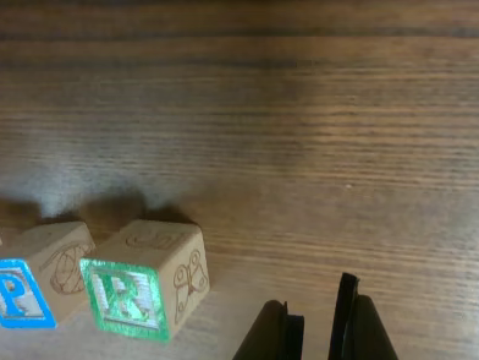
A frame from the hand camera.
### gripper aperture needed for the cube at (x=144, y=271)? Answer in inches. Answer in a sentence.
The cube at (x=144, y=271) has a width of 1.7 in.

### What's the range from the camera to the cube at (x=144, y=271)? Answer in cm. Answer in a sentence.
The distance between the lens and the cube at (x=144, y=271) is 12.5 cm.

